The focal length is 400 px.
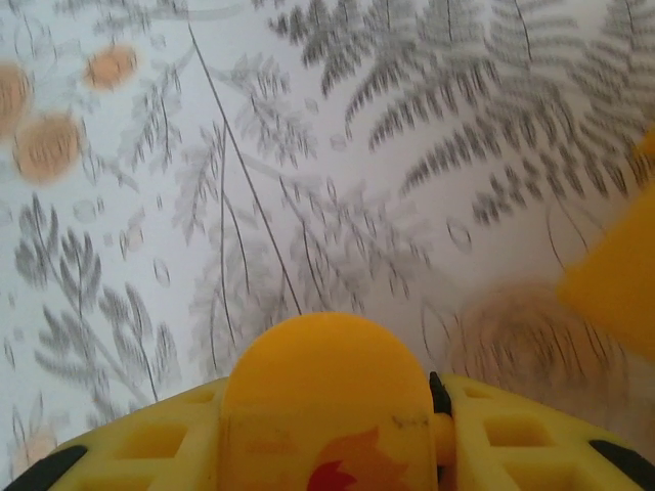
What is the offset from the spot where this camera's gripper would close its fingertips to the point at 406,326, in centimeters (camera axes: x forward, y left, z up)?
(1.3, -1.9, 1.4)

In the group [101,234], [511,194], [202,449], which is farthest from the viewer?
[101,234]

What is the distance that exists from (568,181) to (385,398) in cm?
8.1

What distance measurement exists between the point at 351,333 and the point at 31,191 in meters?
0.137

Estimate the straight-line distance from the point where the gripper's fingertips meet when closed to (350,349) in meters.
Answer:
0.025

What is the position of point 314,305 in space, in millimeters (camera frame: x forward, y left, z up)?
(113, 4, -17)

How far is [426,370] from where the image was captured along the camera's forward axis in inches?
4.03

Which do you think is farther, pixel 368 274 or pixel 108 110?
pixel 108 110

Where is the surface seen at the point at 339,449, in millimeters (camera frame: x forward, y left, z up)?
(67, -1, -35)

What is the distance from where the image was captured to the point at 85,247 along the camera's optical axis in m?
0.133

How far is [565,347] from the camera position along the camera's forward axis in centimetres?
9.8

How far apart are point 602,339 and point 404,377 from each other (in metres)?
0.059

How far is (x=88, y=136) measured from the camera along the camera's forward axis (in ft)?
0.479

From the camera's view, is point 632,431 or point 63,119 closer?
point 632,431

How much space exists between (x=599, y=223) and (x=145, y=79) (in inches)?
6.20

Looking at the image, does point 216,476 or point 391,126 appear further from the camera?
point 391,126

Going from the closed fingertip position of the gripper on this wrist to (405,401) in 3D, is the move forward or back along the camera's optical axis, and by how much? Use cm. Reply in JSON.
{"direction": "back", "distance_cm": 2.3}

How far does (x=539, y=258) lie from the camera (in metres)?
0.105

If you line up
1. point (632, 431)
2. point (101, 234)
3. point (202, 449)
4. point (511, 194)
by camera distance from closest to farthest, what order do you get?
point (202, 449) < point (632, 431) < point (511, 194) < point (101, 234)

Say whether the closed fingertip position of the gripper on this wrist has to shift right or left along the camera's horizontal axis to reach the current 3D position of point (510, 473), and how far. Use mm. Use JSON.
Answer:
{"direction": "right", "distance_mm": 25}

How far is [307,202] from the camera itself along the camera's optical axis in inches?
4.80

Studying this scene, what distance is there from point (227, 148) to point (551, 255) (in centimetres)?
10.2

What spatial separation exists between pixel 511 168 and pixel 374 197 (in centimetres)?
4.0

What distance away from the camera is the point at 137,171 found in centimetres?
13.7

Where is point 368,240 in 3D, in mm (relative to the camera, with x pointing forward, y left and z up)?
(115, -11, 1)

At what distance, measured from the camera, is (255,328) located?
114 mm

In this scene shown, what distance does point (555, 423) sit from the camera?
0.228 feet
